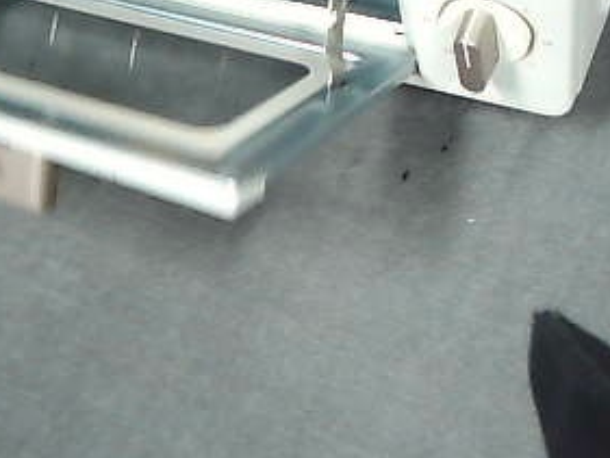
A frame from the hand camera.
Let me know the depth of the point at <257, 374>. In cm, please. Just the number. 41
Report the depth value at the point at <213, 59>. In cm, please. Just the number. 49
What distance separates the point at <437, 126> from the point at <257, 374>? In cm, please. Just the number. 14
How far does the point at <452, 129> sit from the point at <213, 59>? In cm, please. Just the number. 13
Give the depth of the point at <437, 126> relative to the camera. In cm, please. Just the number. 45
Where along the depth axis is the point at <291, 29>, counting from the camera? In cm, please. Just the number. 45
please estimate depth for the point at <363, 237>
In cm, please. Just the number. 43
Could you estimate how far the point at <452, 129> is from the camera? In cm, please. Just the number. 45
